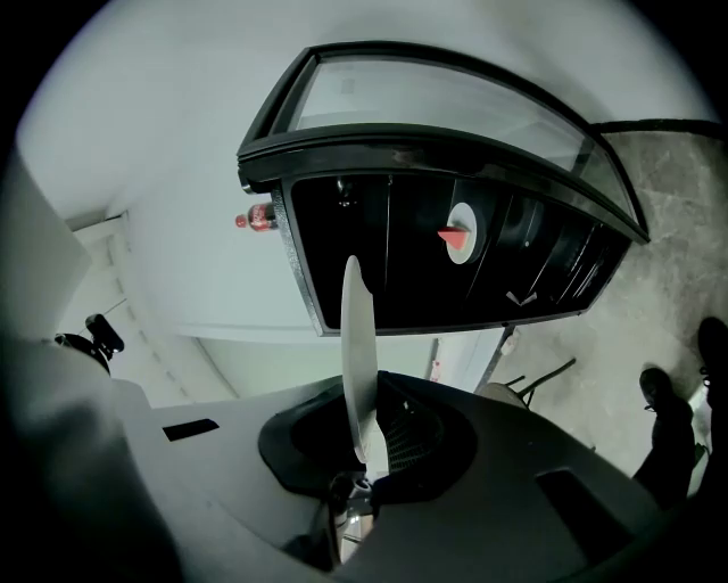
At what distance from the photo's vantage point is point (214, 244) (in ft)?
2.10

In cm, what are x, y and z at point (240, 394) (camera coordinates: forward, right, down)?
(151.3, -150.6, 118.4)

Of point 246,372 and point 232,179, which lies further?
point 246,372

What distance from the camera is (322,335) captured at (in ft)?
1.36

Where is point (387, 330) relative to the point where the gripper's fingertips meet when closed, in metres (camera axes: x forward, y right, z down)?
(0.294, 0.043, 0.041)

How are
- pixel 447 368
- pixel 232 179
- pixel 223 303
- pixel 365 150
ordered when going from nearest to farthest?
pixel 365 150 < pixel 232 179 < pixel 223 303 < pixel 447 368

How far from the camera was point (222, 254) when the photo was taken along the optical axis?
0.67 meters

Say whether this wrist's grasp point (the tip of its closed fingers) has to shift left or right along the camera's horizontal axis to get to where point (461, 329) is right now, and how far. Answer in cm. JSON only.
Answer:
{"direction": "right", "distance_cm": 23.6}

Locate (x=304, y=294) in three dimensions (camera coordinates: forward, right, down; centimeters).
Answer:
(32.6, -13.3, 0.6)

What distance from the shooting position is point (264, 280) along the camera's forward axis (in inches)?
28.83

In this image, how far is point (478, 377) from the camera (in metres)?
1.09

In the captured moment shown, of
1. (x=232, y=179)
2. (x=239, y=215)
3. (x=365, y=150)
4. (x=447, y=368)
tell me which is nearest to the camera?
(x=365, y=150)

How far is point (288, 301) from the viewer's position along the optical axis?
78.2cm

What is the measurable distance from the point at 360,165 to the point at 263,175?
0.11m

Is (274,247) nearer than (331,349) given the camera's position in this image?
Yes

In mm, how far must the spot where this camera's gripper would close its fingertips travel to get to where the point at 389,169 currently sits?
197

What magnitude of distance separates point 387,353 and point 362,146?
119.6 centimetres

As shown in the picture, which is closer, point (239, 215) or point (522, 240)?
point (239, 215)

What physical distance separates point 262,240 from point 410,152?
2.361 feet

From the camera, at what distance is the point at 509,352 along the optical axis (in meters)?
0.91

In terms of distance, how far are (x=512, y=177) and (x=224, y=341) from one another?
5.925ft

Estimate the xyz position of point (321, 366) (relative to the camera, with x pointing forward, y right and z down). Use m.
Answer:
(1.228, -0.387, 0.572)

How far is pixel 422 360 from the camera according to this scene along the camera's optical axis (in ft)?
4.06

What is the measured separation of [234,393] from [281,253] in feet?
6.49

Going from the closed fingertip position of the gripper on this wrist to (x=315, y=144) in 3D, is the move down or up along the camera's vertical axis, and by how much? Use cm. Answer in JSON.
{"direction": "up", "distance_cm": 19.0}

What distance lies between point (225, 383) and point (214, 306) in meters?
1.30

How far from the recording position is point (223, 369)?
132.5cm
